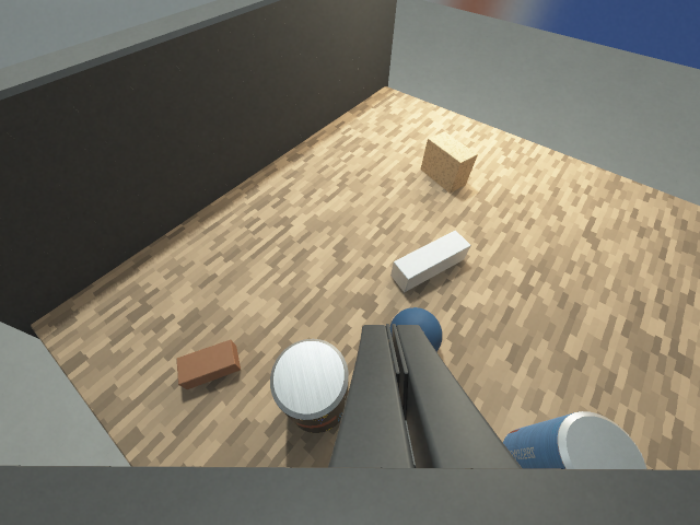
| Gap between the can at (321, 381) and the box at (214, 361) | 7.0 cm |
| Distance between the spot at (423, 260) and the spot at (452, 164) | 21.1 cm |
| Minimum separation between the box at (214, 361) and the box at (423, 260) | 24.4 cm |
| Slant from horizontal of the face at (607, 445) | 0° |
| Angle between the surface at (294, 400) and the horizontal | 0° |
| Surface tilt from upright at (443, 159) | 1° |
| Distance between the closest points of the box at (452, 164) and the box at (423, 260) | 12.7 cm |
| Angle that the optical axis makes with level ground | 55° |
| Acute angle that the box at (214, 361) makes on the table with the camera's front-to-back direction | 68° |
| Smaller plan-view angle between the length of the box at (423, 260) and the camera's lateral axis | 31° |
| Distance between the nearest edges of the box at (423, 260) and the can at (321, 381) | 15.5 cm |
